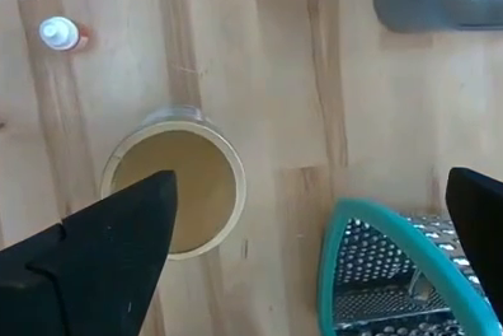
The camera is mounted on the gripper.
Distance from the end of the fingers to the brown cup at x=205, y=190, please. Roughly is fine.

about 8 cm

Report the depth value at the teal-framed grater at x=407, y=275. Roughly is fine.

about 28 cm

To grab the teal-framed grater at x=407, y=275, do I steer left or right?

right

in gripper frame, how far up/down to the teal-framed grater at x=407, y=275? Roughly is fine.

down: 14 cm

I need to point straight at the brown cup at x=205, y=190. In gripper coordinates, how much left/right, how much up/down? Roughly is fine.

left: 4 cm / down: 3 cm

